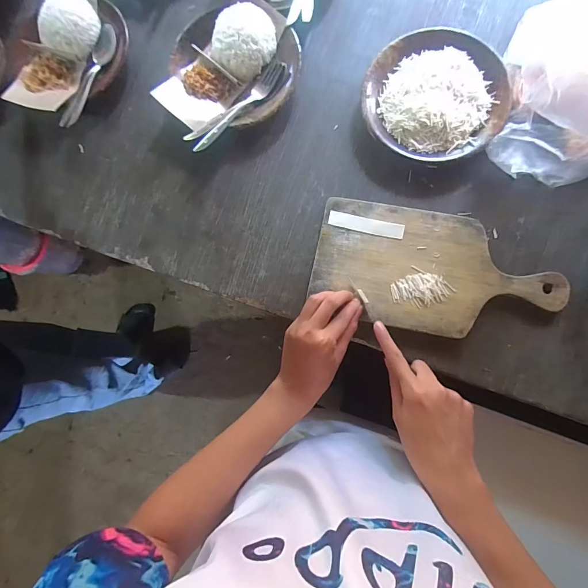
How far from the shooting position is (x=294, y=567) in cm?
25.5

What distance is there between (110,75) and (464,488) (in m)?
0.723

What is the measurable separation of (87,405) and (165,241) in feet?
2.585

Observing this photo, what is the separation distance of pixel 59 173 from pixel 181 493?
49.7 centimetres

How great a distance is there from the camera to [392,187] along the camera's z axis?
0.476m

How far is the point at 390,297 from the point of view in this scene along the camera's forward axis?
0.443m

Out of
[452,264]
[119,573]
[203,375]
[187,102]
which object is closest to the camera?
[119,573]

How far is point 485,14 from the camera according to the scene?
487mm

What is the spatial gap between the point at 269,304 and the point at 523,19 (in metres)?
0.519

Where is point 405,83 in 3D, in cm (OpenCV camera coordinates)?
(15.0, -28.3, 45.3)

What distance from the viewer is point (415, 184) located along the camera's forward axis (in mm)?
472

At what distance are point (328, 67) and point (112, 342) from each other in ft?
4.449

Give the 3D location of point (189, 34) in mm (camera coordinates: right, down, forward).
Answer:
(-155, -385, 501)

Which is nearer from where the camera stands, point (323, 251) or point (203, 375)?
point (323, 251)

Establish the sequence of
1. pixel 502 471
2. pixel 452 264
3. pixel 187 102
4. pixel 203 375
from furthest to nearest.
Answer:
1. pixel 203 375
2. pixel 502 471
3. pixel 187 102
4. pixel 452 264

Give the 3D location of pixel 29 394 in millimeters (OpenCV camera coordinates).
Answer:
(-574, 219, 731)

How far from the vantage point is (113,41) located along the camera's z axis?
527 mm

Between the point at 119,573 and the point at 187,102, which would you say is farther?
the point at 187,102

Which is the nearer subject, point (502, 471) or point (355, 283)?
point (355, 283)

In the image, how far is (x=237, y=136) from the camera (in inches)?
19.69

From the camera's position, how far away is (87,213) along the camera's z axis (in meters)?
0.515

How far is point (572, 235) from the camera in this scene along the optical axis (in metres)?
0.439

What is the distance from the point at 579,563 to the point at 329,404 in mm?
492
